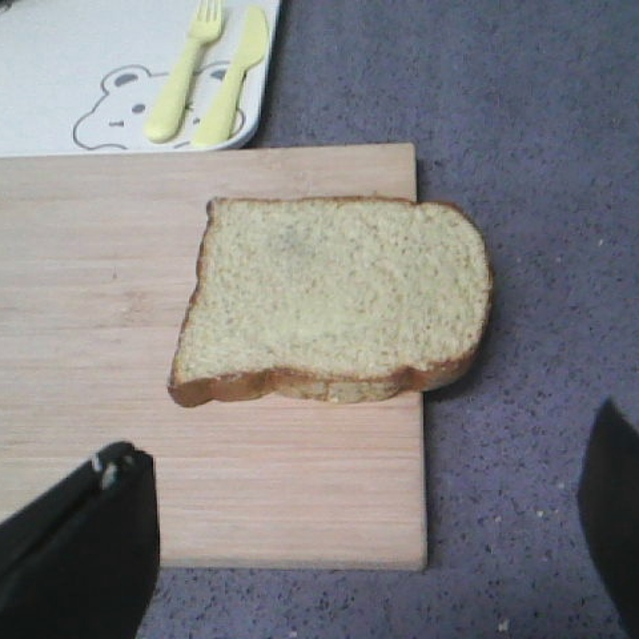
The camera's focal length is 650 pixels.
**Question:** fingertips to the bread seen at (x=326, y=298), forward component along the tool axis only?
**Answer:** Roughly 18.8 centimeters.

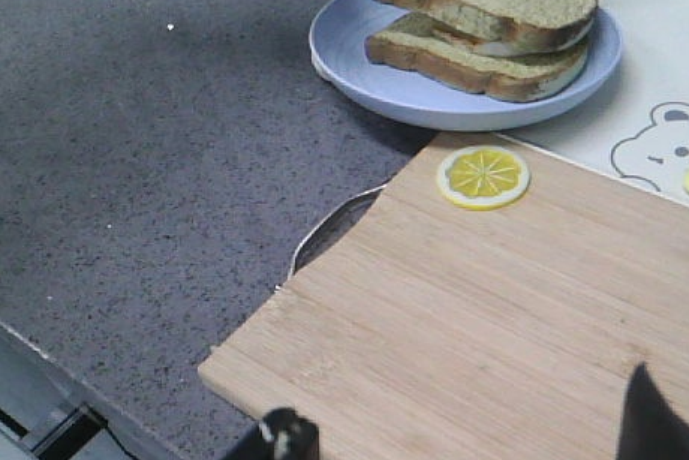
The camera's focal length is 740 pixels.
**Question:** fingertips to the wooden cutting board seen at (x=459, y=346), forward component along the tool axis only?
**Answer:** Roughly 24.2 centimeters.

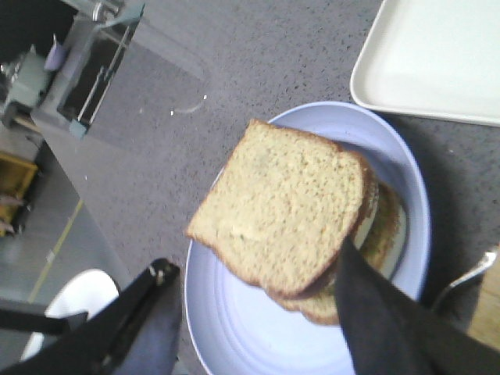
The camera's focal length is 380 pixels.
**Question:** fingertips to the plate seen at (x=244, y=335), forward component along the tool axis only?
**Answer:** Roughly 14.6 centimeters.

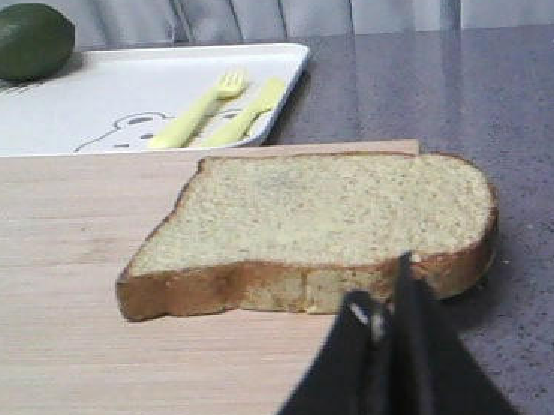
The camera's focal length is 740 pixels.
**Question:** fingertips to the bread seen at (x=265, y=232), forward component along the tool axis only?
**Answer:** Roughly 16.5 centimeters.

